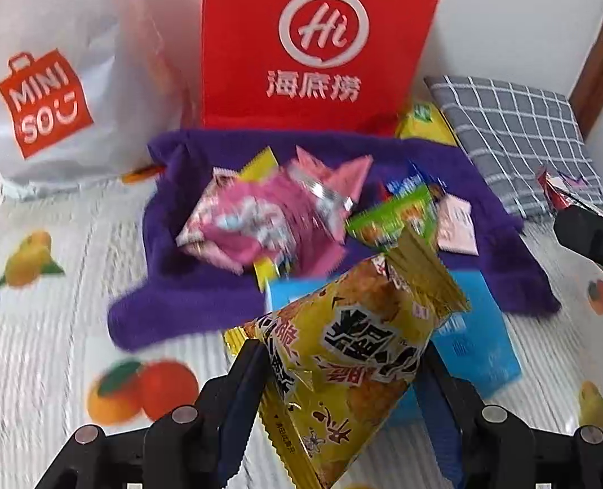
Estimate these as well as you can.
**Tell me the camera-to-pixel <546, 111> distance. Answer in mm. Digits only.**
451

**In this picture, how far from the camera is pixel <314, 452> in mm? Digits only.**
100

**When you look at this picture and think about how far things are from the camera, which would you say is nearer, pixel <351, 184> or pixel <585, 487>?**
pixel <585, 487>

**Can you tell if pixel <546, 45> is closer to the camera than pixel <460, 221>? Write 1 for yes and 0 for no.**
0

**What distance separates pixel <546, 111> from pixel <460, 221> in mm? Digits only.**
359

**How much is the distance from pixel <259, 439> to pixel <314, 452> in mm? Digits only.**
107

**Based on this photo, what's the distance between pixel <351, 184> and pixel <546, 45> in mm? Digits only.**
471

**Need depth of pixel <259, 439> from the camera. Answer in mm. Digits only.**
188

